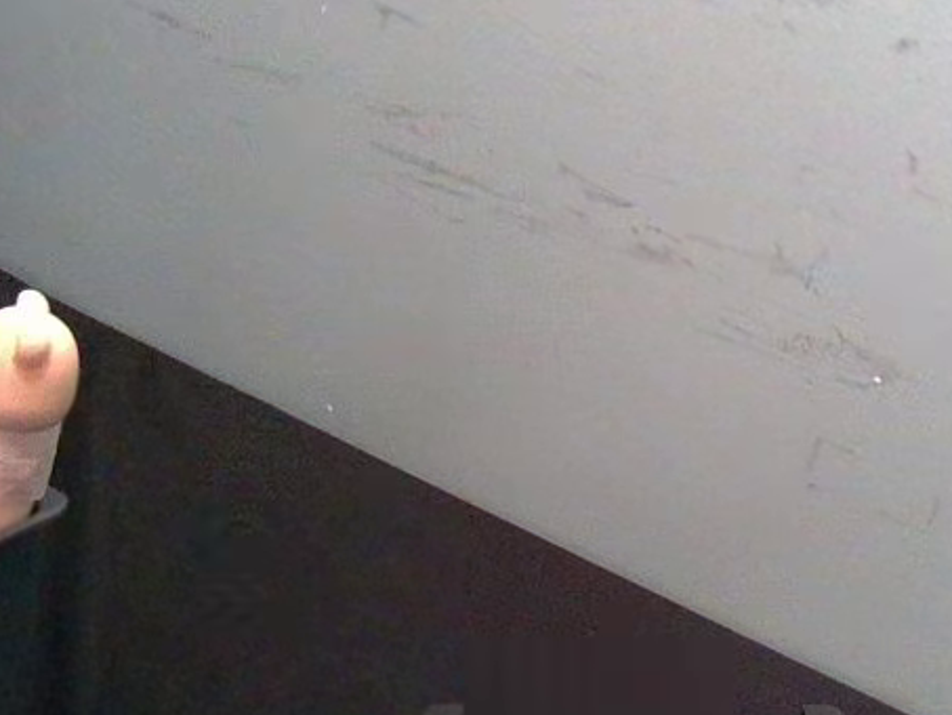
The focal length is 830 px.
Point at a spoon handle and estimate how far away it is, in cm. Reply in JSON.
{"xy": [11, 409], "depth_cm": 14.0}
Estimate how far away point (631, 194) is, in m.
0.390
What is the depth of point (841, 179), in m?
0.363
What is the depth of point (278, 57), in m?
0.415
